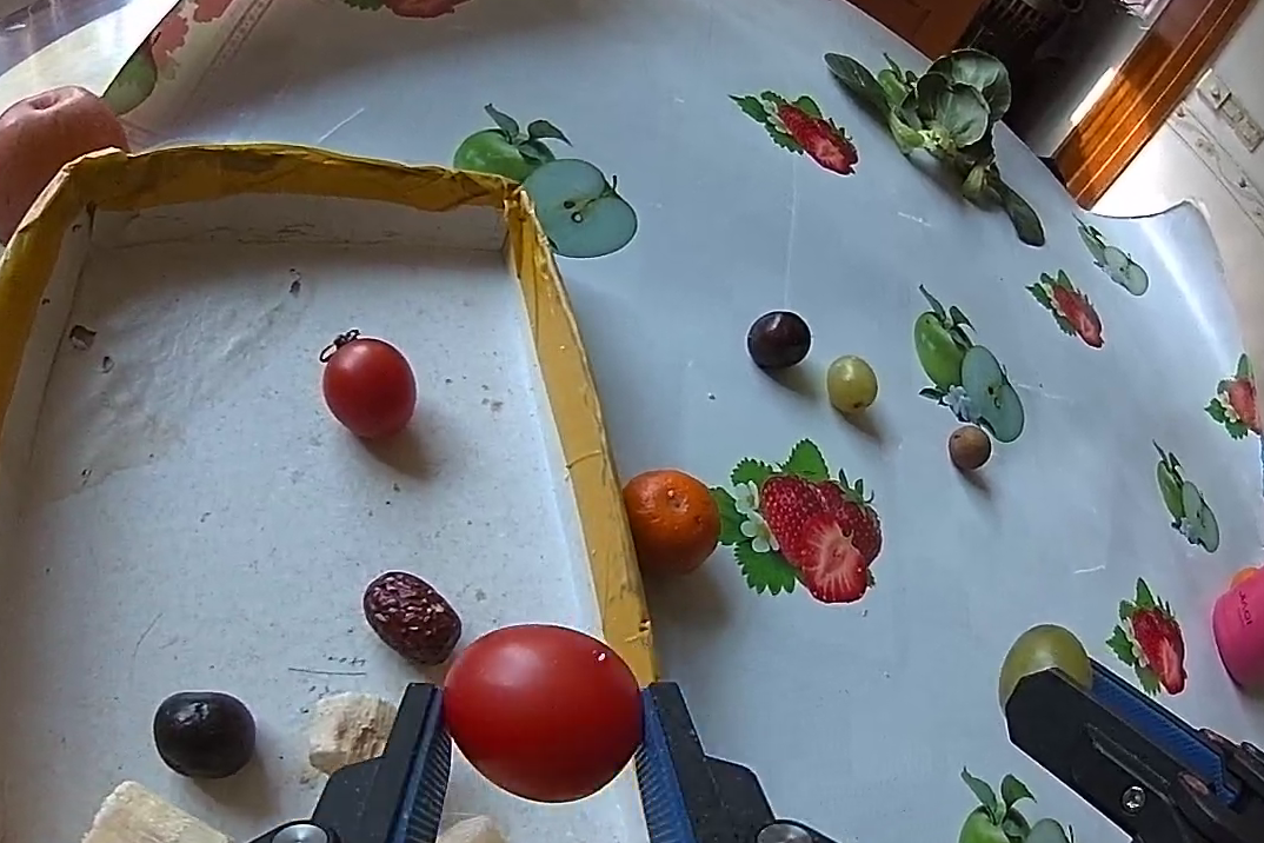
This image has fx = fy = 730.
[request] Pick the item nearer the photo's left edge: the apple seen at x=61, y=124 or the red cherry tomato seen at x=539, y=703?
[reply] the apple
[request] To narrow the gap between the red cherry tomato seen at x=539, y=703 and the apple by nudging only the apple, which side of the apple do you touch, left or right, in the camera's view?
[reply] left
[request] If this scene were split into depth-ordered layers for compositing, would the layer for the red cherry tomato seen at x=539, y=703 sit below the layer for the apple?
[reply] no
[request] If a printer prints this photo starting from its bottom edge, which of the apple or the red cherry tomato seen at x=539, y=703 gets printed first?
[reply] the red cherry tomato
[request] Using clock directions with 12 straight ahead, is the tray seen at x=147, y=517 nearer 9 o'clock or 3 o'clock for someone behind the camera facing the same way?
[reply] 9 o'clock
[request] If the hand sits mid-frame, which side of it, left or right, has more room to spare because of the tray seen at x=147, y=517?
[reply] right
